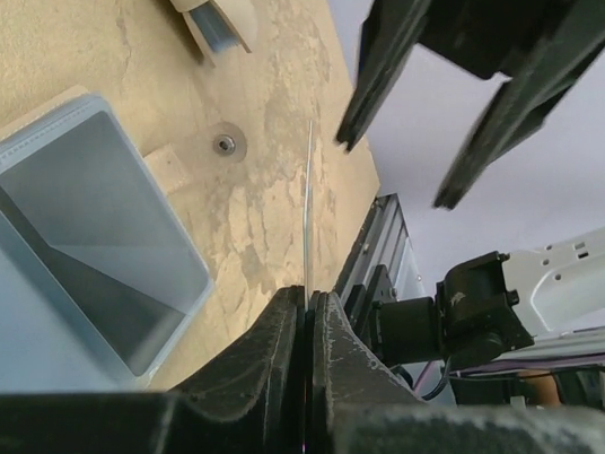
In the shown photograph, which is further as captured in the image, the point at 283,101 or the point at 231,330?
the point at 283,101

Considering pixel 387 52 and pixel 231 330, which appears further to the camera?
pixel 231 330

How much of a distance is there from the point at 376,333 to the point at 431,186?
1.060ft

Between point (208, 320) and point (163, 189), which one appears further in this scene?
point (208, 320)

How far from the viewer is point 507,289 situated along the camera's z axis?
0.415 metres

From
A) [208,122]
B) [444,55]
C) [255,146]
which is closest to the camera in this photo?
[444,55]

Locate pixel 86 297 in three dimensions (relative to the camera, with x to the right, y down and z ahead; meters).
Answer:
(-0.072, 0.024, 0.169)

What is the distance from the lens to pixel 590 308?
1.288 feet

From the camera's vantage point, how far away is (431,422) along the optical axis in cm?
3.1

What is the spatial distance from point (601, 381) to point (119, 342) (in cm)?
84.2

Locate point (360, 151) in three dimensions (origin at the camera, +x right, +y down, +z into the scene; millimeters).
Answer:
(75, -96, 621)

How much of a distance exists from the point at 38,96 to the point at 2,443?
0.617ft

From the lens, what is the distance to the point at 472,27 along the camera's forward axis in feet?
0.633

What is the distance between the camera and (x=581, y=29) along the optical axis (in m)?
0.144

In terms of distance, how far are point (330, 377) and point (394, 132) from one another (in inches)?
25.88

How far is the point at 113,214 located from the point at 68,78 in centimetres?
6.6

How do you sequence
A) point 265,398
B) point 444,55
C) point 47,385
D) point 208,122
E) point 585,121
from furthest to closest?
point 585,121 > point 208,122 > point 444,55 > point 47,385 > point 265,398

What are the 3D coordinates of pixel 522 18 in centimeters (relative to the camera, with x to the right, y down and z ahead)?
(8.6, -8.2, 18.3)

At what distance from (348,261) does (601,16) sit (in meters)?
0.368

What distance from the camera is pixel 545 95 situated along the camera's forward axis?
0.533ft

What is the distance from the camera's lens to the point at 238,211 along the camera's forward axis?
311 mm

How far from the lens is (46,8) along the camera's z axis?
20.1 cm

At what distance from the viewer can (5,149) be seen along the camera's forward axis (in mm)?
152
